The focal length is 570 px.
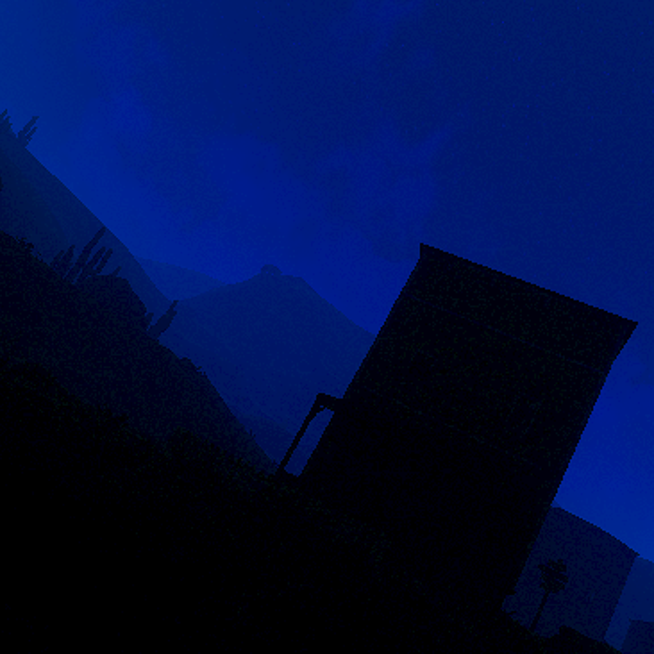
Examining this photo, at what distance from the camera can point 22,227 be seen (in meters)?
60.8

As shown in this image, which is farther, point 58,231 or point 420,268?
point 58,231

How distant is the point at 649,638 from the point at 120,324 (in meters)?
45.4

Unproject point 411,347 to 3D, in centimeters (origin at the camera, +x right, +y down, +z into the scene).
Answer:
(320, 82, 2102)

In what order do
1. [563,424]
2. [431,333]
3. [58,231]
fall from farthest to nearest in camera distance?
1. [58,231]
2. [431,333]
3. [563,424]

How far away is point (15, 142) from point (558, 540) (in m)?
83.0

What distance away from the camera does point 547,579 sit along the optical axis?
2281 cm

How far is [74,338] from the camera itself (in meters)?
31.4

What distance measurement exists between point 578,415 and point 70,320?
25.9 meters

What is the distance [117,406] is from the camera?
1203 inches

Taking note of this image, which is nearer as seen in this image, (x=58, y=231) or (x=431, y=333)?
(x=431, y=333)

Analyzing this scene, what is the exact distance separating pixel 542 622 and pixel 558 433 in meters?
29.0

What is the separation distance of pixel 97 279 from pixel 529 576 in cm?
3850

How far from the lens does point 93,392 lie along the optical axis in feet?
98.7

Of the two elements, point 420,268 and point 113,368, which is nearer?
point 420,268

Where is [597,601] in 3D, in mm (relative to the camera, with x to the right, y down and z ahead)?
(20506, 20741, 39341)

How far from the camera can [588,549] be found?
4073cm

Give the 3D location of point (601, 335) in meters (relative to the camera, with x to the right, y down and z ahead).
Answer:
(9.77, 0.30, 19.55)

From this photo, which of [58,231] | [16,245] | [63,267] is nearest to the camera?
[16,245]

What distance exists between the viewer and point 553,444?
60.1 ft

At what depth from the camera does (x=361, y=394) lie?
2070 cm

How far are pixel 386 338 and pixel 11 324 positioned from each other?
17.1m

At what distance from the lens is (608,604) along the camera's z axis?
3920cm
